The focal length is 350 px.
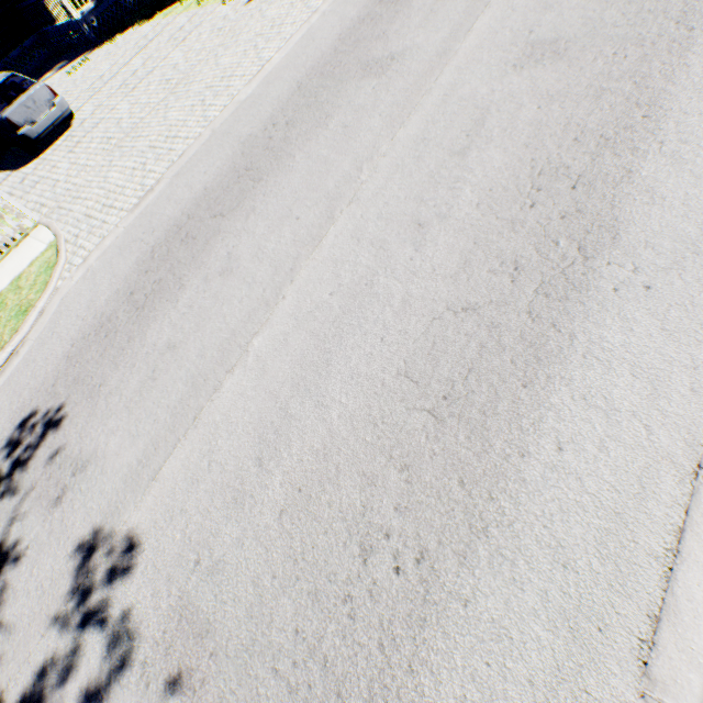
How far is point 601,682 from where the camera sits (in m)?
2.03

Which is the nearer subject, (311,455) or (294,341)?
(311,455)

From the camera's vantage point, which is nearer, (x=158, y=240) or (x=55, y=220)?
(x=158, y=240)

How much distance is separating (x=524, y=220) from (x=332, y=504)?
3.41 meters

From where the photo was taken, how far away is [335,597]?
2678mm

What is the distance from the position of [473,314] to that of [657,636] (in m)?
2.49

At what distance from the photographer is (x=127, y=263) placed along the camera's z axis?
604 cm

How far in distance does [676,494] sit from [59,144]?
626 inches

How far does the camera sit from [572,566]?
230 centimetres

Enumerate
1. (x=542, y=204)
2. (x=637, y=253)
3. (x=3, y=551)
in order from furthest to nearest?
(x=3, y=551), (x=542, y=204), (x=637, y=253)

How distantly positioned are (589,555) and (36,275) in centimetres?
938

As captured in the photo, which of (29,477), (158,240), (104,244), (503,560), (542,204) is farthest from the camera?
(104,244)

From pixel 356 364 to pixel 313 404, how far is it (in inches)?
23.3

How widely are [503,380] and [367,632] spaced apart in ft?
7.13

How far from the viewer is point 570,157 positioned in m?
3.87

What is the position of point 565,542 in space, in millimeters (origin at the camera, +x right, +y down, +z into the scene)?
(1442, 1287, 2373)

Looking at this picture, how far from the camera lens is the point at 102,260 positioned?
6.38 m

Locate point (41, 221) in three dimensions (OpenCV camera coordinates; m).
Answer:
(-7.21, -3.02, 8.16)

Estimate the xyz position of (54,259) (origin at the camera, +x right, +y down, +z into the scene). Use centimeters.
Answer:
(-584, -180, 691)

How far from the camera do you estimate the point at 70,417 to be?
4684mm

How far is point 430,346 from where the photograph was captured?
3381 mm

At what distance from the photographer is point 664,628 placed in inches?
80.5

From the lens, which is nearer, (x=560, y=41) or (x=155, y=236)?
(x=560, y=41)
